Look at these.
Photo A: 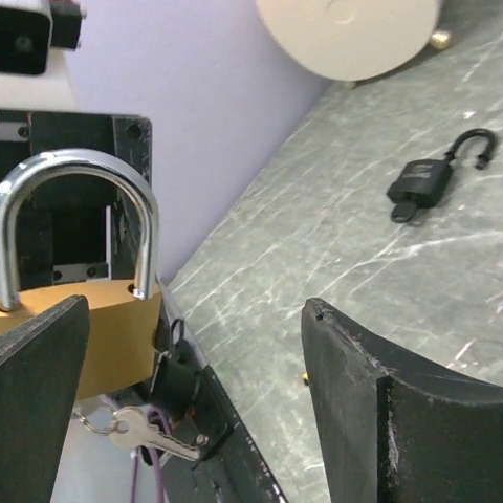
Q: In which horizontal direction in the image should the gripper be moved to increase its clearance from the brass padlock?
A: right
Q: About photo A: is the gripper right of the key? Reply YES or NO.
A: YES
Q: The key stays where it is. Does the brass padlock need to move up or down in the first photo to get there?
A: down
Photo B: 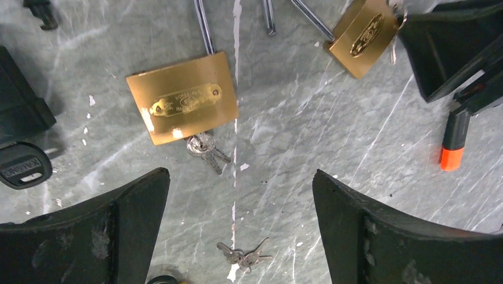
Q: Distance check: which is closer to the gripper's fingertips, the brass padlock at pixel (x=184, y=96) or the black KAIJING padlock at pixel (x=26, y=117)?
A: the brass padlock
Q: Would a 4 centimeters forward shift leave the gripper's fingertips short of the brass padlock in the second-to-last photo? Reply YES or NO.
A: NO
